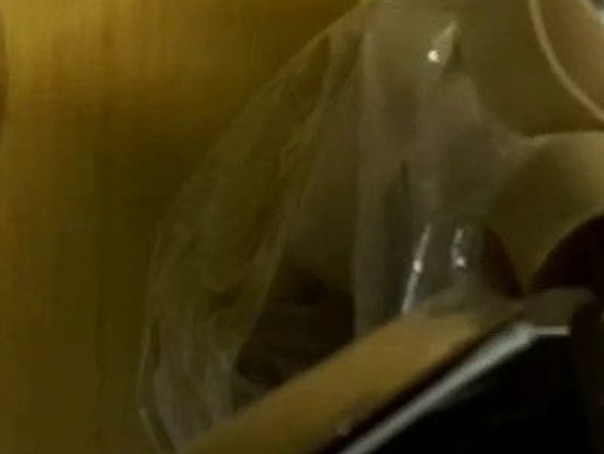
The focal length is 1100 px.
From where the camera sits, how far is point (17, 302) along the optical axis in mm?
316

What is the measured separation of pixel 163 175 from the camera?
0.985 ft

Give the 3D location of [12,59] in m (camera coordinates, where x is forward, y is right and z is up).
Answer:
(0.292, -0.073, 0.043)

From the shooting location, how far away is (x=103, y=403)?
32.7cm

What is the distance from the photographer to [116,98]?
0.964 feet

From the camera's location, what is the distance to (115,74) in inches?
11.47

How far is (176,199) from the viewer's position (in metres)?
0.297

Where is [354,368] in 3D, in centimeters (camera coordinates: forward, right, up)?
(11.7, 0.6, -1.5)

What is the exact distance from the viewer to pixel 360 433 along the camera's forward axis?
0.105 m

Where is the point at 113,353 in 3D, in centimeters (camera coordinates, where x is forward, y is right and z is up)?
(32.0, -5.1, -3.5)

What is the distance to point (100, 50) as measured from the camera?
28.9cm

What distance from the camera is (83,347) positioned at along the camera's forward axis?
12.62 inches
